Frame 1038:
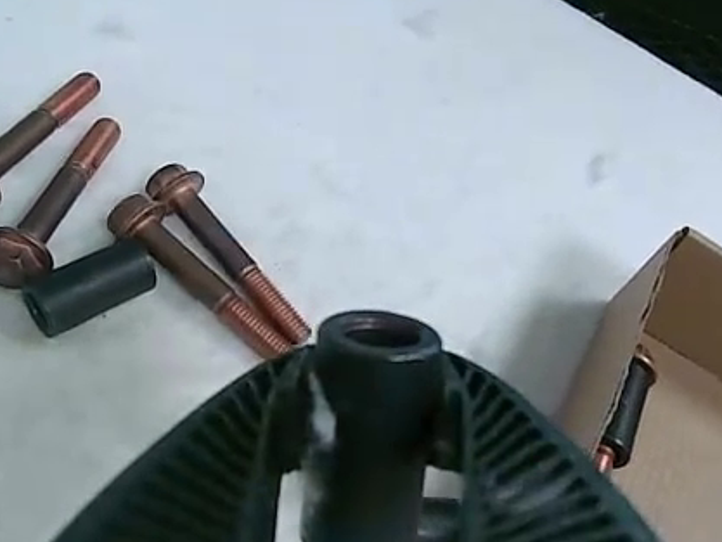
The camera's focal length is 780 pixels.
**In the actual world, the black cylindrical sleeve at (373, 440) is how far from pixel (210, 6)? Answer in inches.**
Around 11.3 inches.

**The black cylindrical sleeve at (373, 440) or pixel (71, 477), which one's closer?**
The black cylindrical sleeve at (373, 440).

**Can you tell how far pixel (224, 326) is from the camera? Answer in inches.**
Around 10.3 inches.

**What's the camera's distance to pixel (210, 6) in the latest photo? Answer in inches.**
Around 14.1 inches.

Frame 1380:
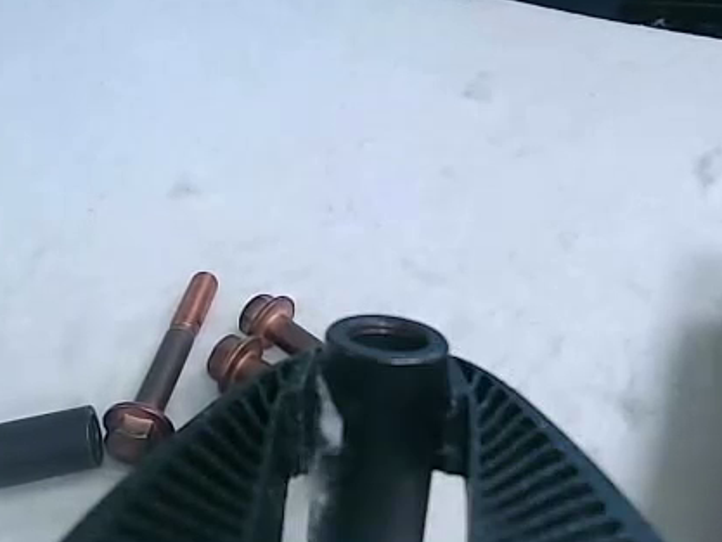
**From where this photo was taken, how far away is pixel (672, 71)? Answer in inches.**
Around 15.0 inches.

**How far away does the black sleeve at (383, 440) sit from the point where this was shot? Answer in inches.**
Around 5.0 inches.

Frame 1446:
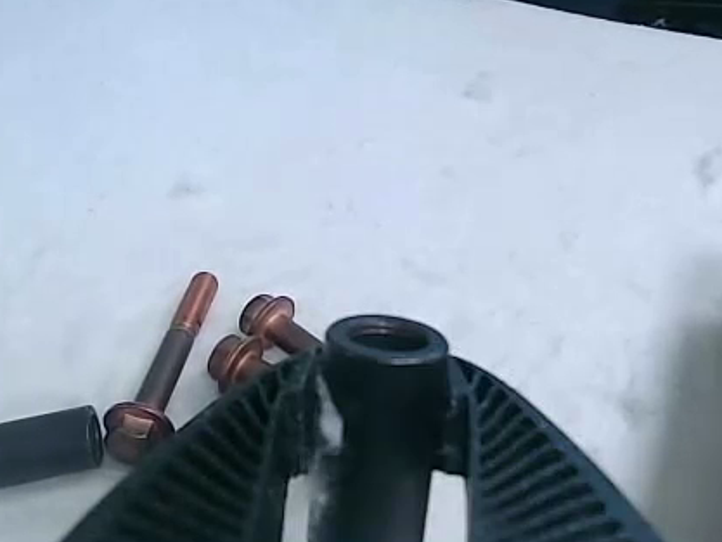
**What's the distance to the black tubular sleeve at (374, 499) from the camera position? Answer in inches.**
Around 5.1 inches.

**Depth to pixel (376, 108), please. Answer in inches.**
Around 14.3 inches.

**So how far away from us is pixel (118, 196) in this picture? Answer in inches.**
Around 12.7 inches.

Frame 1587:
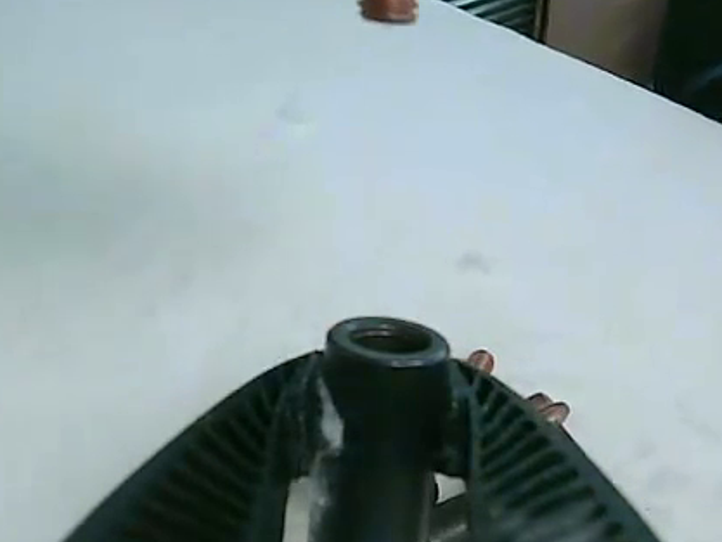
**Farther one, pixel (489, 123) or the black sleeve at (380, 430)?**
Pixel (489, 123).

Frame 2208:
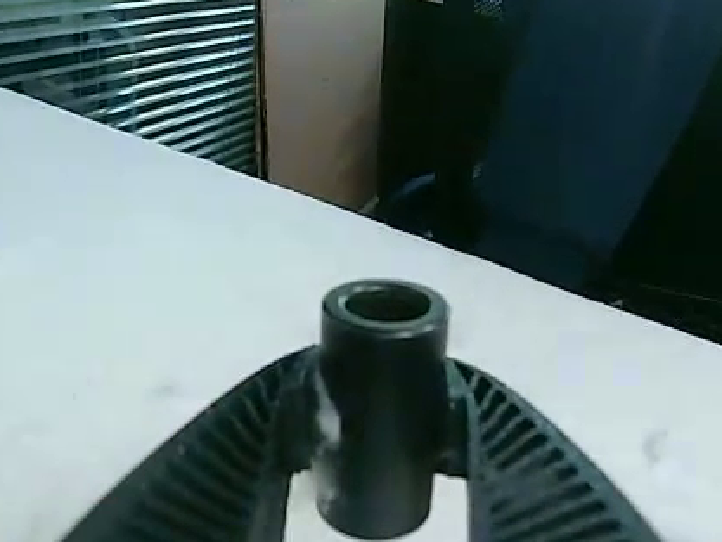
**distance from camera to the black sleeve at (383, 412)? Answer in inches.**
Around 4.8 inches.

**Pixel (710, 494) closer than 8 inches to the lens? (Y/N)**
N.

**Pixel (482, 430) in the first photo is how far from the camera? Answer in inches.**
Around 4.3 inches.

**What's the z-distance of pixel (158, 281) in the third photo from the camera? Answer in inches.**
Around 11.2 inches.

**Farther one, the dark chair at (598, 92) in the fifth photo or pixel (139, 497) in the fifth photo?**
The dark chair at (598, 92) in the fifth photo.

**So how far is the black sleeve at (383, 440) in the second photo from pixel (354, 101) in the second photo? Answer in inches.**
Around 10.5 inches.

